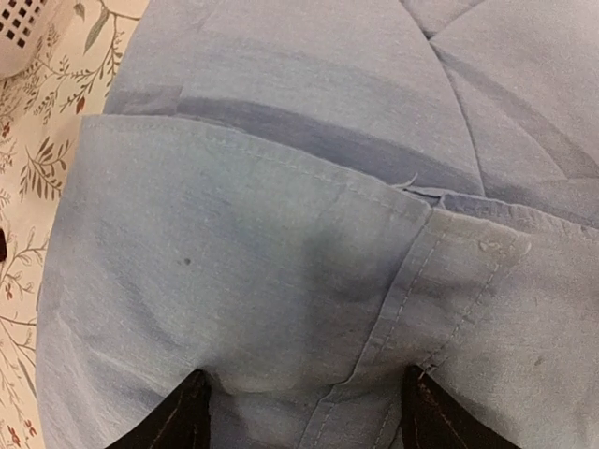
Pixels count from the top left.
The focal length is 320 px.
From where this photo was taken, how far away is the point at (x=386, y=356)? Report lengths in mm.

87 millimetres

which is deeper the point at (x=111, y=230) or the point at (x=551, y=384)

The point at (x=111, y=230)

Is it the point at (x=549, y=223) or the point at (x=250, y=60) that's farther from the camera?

The point at (x=250, y=60)

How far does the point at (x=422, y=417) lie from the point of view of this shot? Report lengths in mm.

75 millimetres

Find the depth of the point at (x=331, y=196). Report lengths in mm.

92 millimetres

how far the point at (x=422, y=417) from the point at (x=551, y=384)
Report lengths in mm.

48 millimetres

